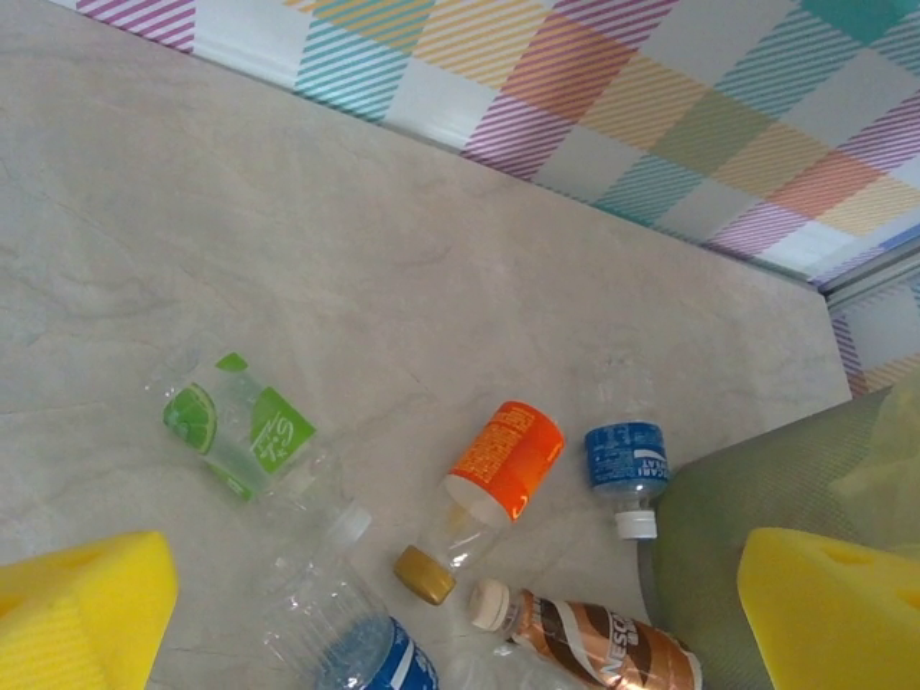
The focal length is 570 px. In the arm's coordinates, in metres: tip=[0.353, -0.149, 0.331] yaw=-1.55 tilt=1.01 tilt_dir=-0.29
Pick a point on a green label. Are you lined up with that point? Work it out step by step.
Green label: pixel (279, 427)
Going straight down, the gripper lands at: (226, 620)
Offset right in the image: about 0.006 m
Offset up in the image: about 0.104 m
Image right, in the arm's axes = (cos(yaw), sin(yaw)) = (cos(-1.55), sin(-1.55)) = (0.021, -1.000)
Image up, in the arm's axes = (-sin(yaw), cos(yaw)) = (1.000, 0.021)
Move = offset right * image right + offset up * image up = 0.006 * (0.021, -1.000) + 0.104 * (1.000, 0.021) = (0.104, -0.004) m
New position = tip + move = (0.353, -0.149) + (0.104, -0.004) = (0.457, -0.153) m
Distance to move = sqrt(0.104^2 + (-0.004)^2) = 0.104 m
Lined up (within 0.02 m)? 0.104 >= 0.02, so no
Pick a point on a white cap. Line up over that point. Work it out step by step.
White cap: pixel (490, 600)
Going straight down, the gripper lands at: (226, 620)
Offset right in the image: about 0.165 m
Offset up in the image: about 0.014 m
Image right, in the arm's axes = (cos(yaw), sin(yaw)) = (cos(-1.55), sin(-1.55)) = (0.021, -1.000)
Image up, in the arm's axes = (-sin(yaw), cos(yaw)) = (1.000, 0.021)
Move = offset right * image right + offset up * image up = 0.165 * (0.021, -1.000) + 0.014 * (1.000, 0.021) = (0.017, -0.165) m
New position = tip + move = (0.353, -0.149) + (0.017, -0.165) = (0.370, -0.314) m
Distance to move = sqrt(0.017^2 + (-0.165)^2) = 0.166 m
Lined up already (within 0.02 m)? 0.166 >= 0.02, so no
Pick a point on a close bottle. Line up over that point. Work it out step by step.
Close bottle: pixel (490, 485)
Going straight down, the gripper lands at: (226, 620)
Offset right in the image: about 0.151 m
Offset up in the image: about 0.084 m
Image right, in the arm's axes = (cos(yaw), sin(yaw)) = (cos(-1.55), sin(-1.55)) = (0.021, -1.000)
Image up, in the arm's axes = (-sin(yaw), cos(yaw)) = (1.000, 0.021)
Move = offset right * image right + offset up * image up = 0.151 * (0.021, -1.000) + 0.084 * (1.000, 0.021) = (0.087, -0.149) m
New position = tip + move = (0.353, -0.149) + (0.087, -0.149) = (0.440, -0.298) m
Distance to move = sqrt(0.087^2 + (-0.149)^2) = 0.173 m
Lined up already (within 0.02 m)? 0.173 >= 0.02, so no
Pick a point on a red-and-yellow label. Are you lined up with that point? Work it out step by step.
Red-and-yellow label: pixel (509, 459)
Going straight down, the gripper lands at: (226, 620)
Offset right in the image: about 0.164 m
Offset up in the image: about 0.104 m
Image right, in the arm's axes = (cos(yaw), sin(yaw)) = (cos(-1.55), sin(-1.55)) = (0.021, -1.000)
Image up, in the arm's axes = (-sin(yaw), cos(yaw)) = (1.000, 0.021)
Move = offset right * image right + offset up * image up = 0.164 * (0.021, -1.000) + 0.104 * (1.000, 0.021) = (0.107, -0.162) m
New position = tip + move = (0.353, -0.149) + (0.107, -0.162) = (0.460, -0.311) m
Distance to move = sqrt(0.107^2 + (-0.162)^2) = 0.194 m
Lined up (within 0.02 m)? 0.194 >= 0.02, so no
